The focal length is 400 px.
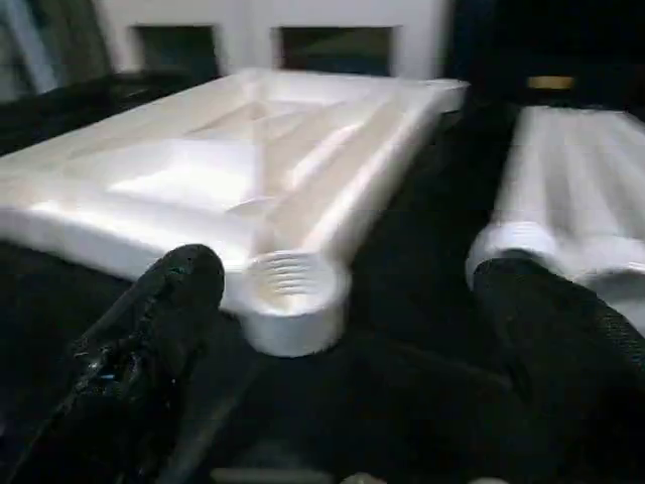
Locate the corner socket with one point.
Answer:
(287, 292)

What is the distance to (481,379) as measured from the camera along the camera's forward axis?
21.0 centimetres

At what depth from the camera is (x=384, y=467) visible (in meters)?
0.175

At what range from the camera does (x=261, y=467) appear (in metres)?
0.179

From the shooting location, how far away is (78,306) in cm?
26.8
